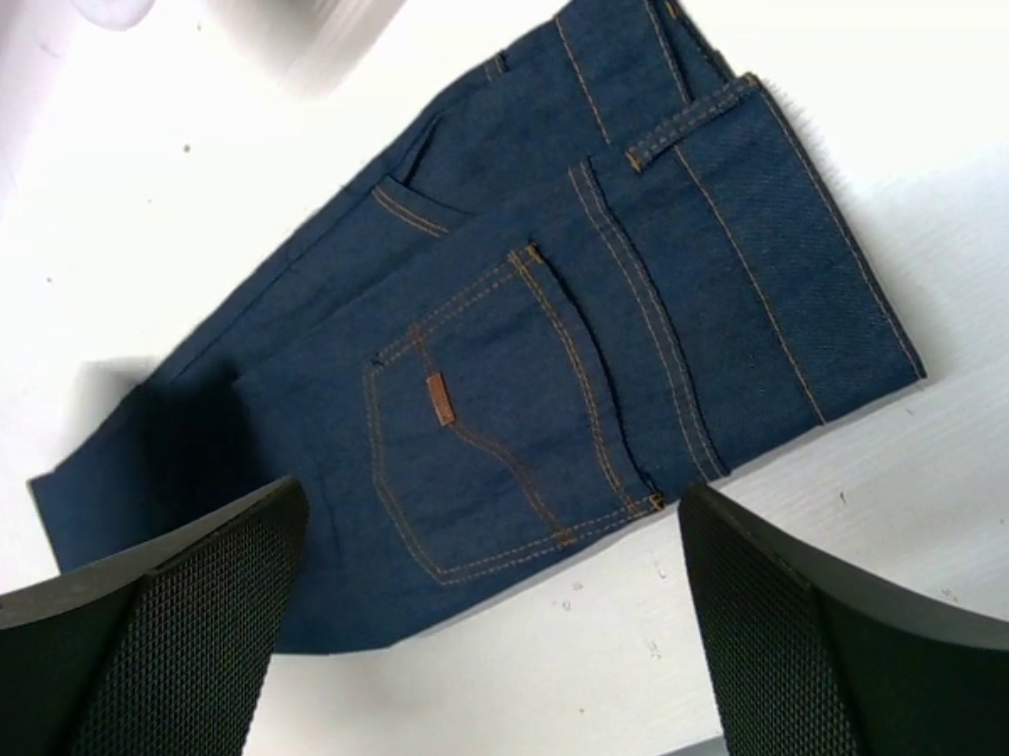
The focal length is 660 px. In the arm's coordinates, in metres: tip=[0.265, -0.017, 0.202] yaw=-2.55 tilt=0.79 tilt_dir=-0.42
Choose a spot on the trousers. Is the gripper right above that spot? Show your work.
Trousers: pixel (518, 372)
Spot straight below the gripper: (681, 374)
Offset right in the image: about -0.084 m
Offset up in the image: about -0.007 m
Image right, in the arm's axes = (cos(yaw), sin(yaw)) = (cos(-2.55), sin(-2.55)) = (-0.830, -0.558)
Image up, in the arm's axes = (-sin(yaw), cos(yaw)) = (0.558, -0.830)
Move = offset right * image right + offset up * image up = -0.084 * (-0.830, -0.558) + (-0.007) * (0.558, -0.830) = (0.066, 0.053) m
Target = tip + move = (0.265, -0.017) + (0.066, 0.053) = (0.331, 0.036) m
Distance to move = sqrt(0.066^2 + 0.053^2) = 0.085 m
Lined up (within 0.02 m)? 0.085 >= 0.02, so no
